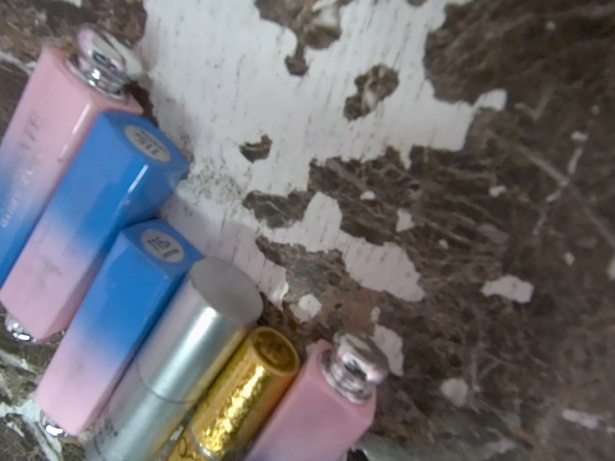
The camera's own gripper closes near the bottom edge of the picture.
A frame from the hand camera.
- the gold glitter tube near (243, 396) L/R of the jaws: Left.
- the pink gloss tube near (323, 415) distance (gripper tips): 0.5in.
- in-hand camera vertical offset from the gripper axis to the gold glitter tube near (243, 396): Up 0.3in.
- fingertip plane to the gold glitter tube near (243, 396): 0.2in.
